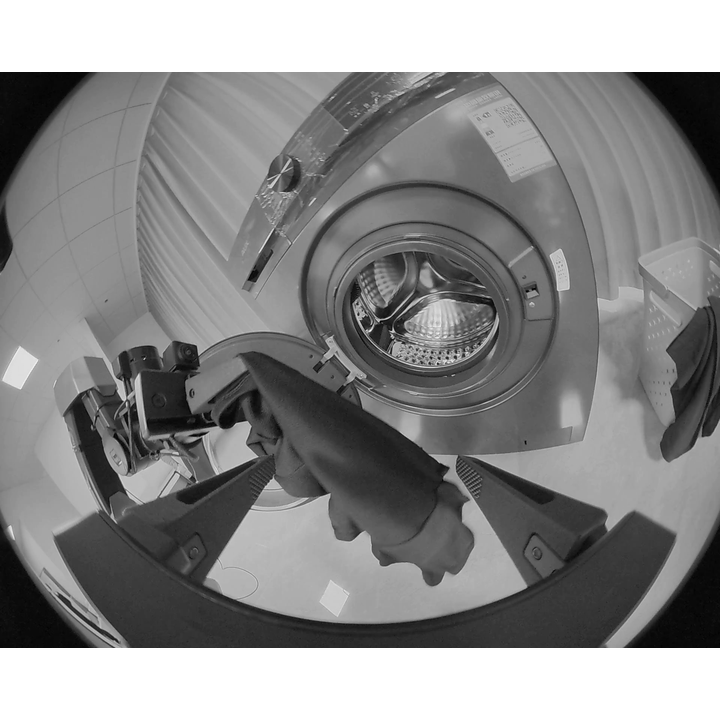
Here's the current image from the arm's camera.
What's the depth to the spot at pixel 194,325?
191.6 cm.

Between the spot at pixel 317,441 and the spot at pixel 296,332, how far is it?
39.3 cm.

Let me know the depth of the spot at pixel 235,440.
35.9 cm.

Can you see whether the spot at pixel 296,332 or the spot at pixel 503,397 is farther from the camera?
The spot at pixel 296,332.

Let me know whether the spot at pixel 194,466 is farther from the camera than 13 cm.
Yes.

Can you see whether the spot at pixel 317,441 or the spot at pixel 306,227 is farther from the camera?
The spot at pixel 306,227.

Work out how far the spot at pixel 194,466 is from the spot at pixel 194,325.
238.5 cm.

